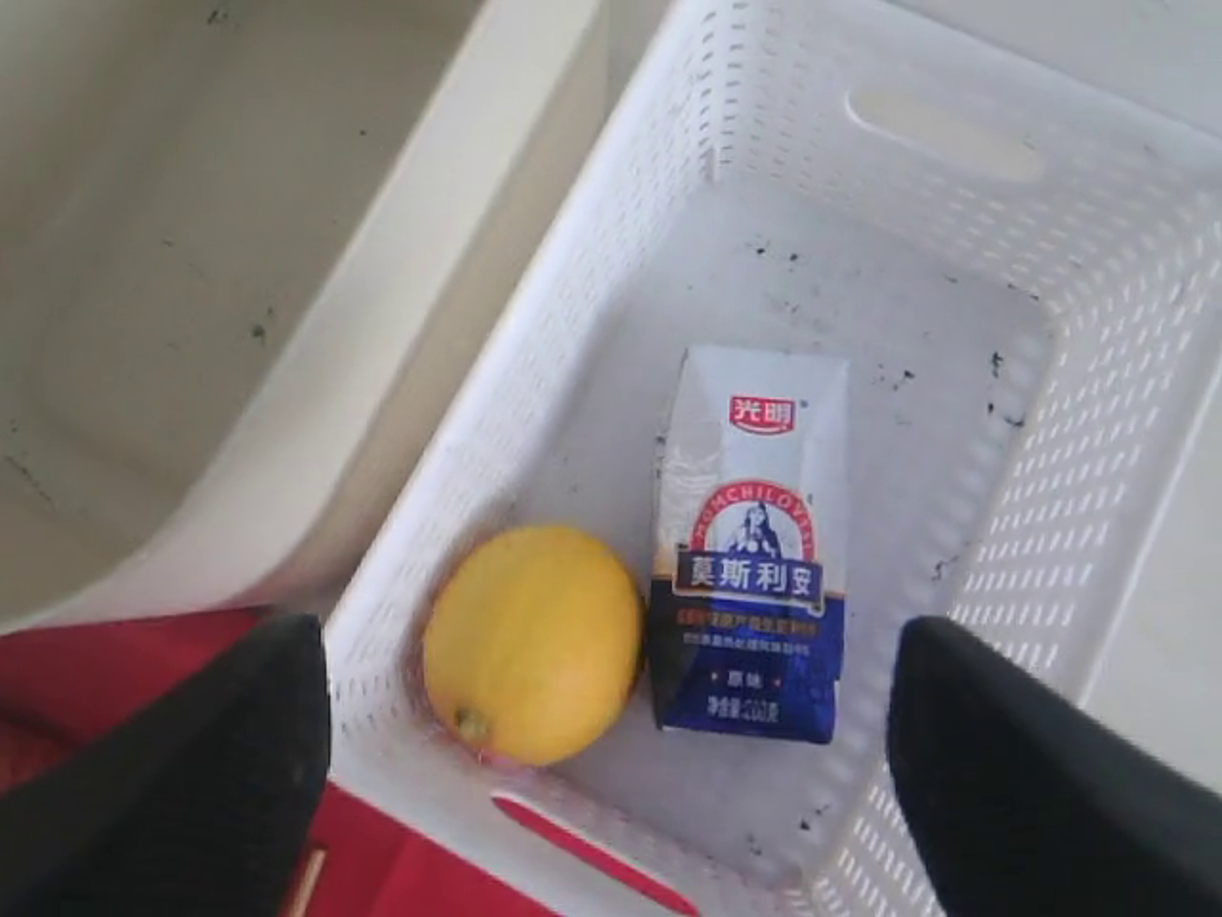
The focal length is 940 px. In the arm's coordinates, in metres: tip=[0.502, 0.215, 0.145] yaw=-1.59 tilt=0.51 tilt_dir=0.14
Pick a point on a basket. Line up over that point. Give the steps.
Basket: at (833, 176)
Where the gripper would land: (644, 623)
Error right in the image ≈ 0.055 m
Error up in the image ≈ 0.133 m
Image right, in the arm's axes = (cos(yaw), sin(yaw)) = (cos(-1.59), sin(-1.59)) = (-0.019, -1.000)
Image up, in the arm's axes = (-sin(yaw), cos(yaw)) = (1.000, -0.019)
Move = error right · image right + error up · image up = 0.055 · (-0.019, -1.000) + 0.133 · (1.000, -0.019) = (0.132, -0.058) m
Goal = tip + move = (0.502, 0.215) + (0.132, -0.058) = (0.634, 0.157) m
Distance to move = √(0.132² + (-0.058)²) = 0.144 m
Lined up already (within 0.02 m)? 0.144 ≥ 0.02, so no
